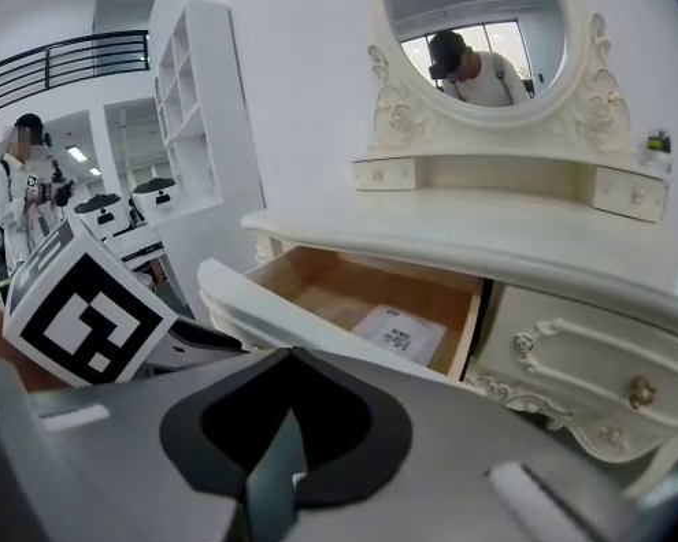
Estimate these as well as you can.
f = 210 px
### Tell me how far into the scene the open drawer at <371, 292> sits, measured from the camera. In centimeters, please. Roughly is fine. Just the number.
37

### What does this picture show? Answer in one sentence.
A wrist or hand-held gripper camera looks over a white, ornate dressing table with a mirror and an open drawer holding a pale, flat item with a printed label.

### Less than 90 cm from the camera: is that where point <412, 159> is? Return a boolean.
true

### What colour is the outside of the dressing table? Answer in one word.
White

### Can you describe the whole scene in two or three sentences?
A pale, carved dressing table with a rounded mirror stands against a white wall, with one drawer pulled open and a labelled flat item inside. The gripper fills the bottom of the view, with a black-and-white marker cube at the left, and a person leaning forward is reflected in the mirror. In the background on the left are another person, white shelving and a black railing higher up.

